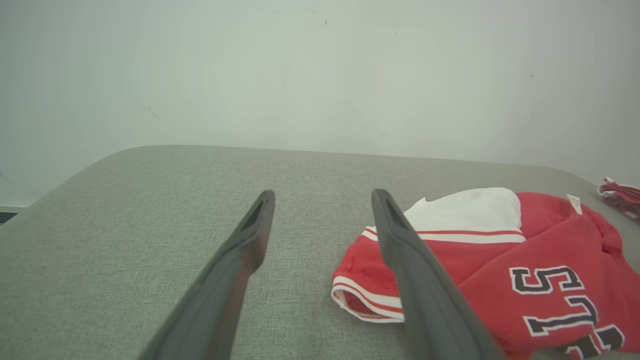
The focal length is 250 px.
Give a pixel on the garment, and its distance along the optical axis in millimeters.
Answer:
(500, 260), 194 millimeters

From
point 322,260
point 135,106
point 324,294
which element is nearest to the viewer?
point 324,294

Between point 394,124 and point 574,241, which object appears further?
point 394,124

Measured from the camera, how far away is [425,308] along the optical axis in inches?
2.45

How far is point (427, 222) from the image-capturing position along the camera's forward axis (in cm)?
24.3

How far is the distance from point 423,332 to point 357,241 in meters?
0.19

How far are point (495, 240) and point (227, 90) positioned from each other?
605 mm

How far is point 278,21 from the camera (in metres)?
0.53

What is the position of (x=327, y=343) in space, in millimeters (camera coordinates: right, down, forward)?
(5, 118, 184)

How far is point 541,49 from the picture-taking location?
0.60 metres

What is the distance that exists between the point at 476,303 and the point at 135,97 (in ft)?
2.47

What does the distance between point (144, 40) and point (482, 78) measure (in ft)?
2.72

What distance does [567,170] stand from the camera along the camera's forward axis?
788 millimetres

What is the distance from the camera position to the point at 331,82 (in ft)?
1.95

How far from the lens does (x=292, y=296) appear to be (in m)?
0.21

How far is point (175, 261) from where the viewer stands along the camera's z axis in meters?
0.23

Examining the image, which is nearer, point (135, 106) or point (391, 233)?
point (391, 233)

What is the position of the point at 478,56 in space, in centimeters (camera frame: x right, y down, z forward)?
(39.9, -34.3, 59.7)
